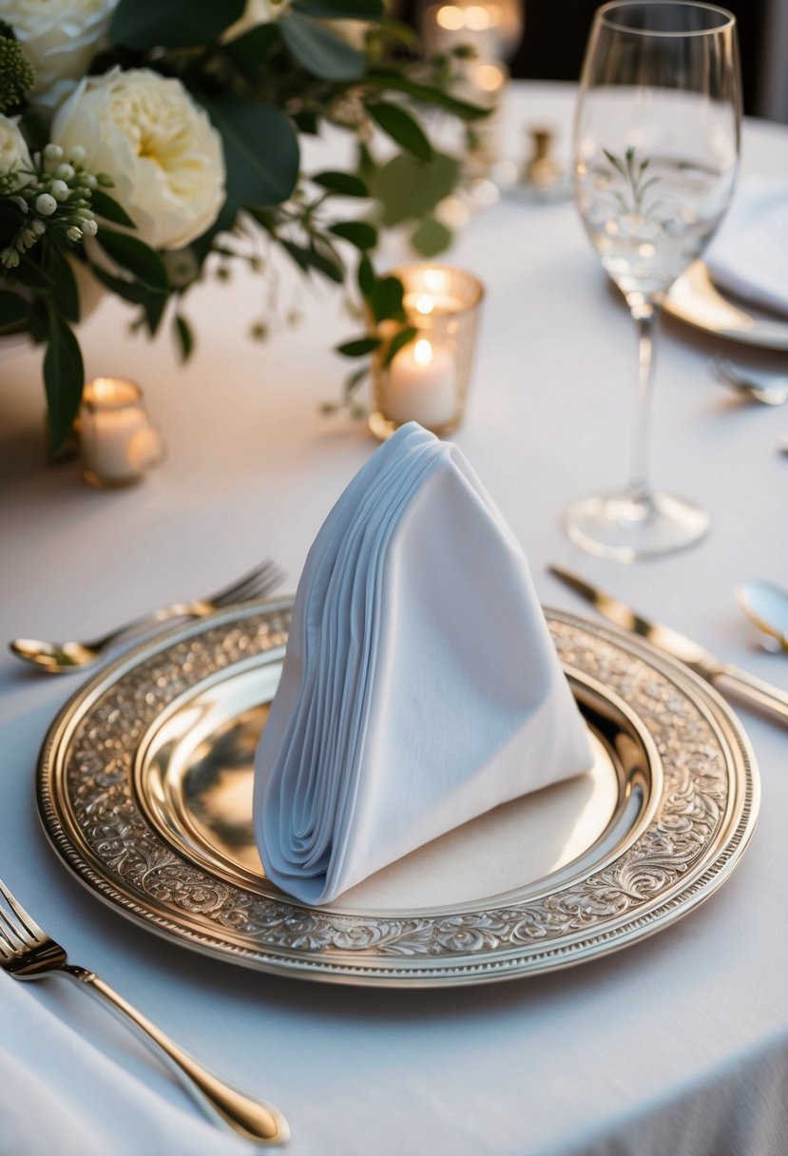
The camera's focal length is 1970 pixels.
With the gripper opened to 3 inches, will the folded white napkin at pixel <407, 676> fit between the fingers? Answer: No.
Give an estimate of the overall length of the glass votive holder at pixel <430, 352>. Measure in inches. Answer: 4.5
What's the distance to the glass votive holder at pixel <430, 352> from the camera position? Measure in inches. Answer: 47.3
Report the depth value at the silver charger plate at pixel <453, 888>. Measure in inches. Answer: 32.5
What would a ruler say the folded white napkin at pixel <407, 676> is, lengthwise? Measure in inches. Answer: 7.7
